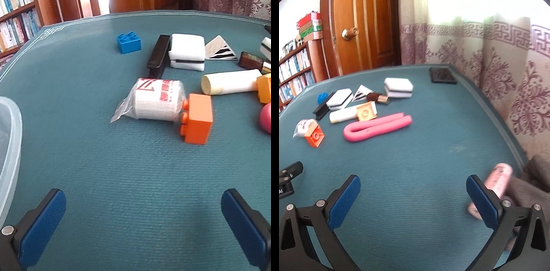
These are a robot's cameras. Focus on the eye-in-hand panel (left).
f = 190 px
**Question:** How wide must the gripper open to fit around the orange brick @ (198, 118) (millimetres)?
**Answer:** Looks like 25 mm.

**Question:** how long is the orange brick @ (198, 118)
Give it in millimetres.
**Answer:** I'd say 43 mm.

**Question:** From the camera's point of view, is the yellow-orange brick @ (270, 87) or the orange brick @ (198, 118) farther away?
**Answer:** I'd go with the yellow-orange brick.

